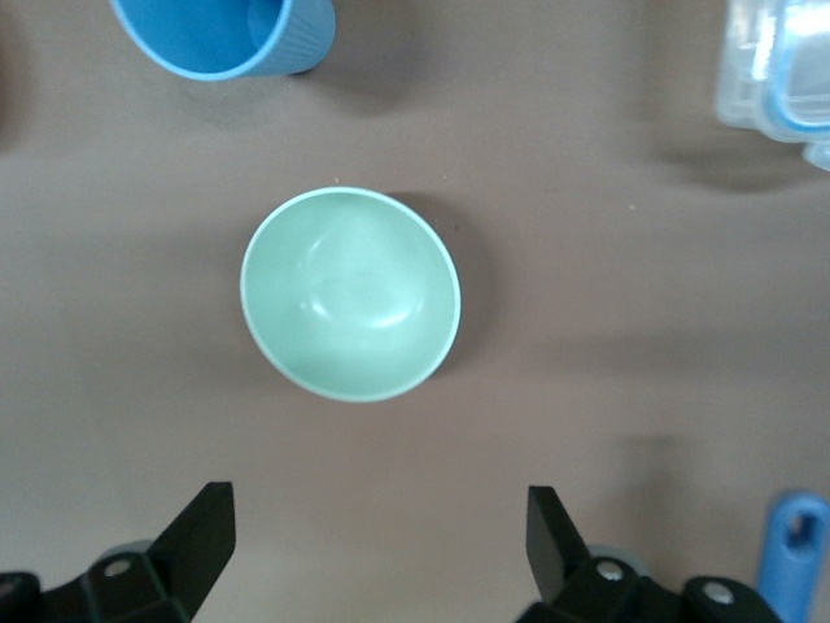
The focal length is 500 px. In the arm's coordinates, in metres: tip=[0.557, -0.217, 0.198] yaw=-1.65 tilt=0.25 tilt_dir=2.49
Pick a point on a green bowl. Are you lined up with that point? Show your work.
Green bowl: pixel (353, 292)
Going straight down, the gripper lands at: (434, 322)
Offset right in the image ≈ -0.060 m
Offset up in the image ≈ 0.010 m
Image right, in the arm's axes = (cos(yaw), sin(yaw)) = (cos(-1.65), sin(-1.65)) = (-0.079, -0.997)
Image up, in the arm's axes = (-sin(yaw), cos(yaw)) = (0.997, -0.079)
Move = offset right · image right + offset up · image up = -0.060 · (-0.079, -0.997) + 0.010 · (0.997, -0.079) = (0.015, 0.059) m
New position = tip + move = (0.557, -0.217) + (0.015, 0.059) = (0.572, -0.158) m
Length of the move = √(0.015² + 0.059²) = 0.061 m
Lined up (within 0.02 m)? 0.061 ≥ 0.02, so no
